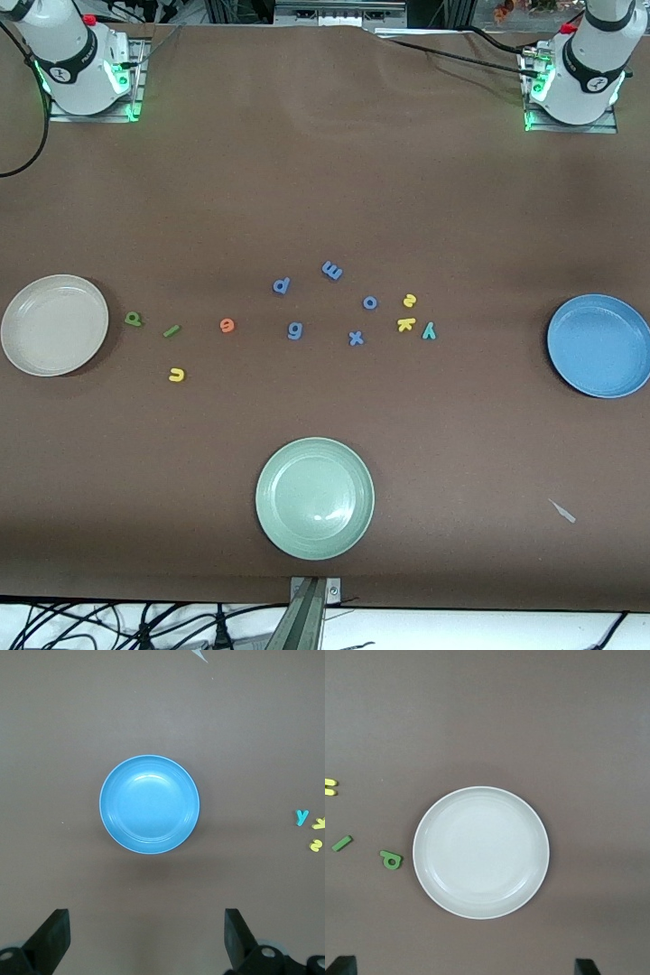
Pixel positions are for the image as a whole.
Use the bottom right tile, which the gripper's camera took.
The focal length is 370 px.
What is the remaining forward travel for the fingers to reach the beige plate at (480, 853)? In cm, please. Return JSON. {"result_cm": 39.5}
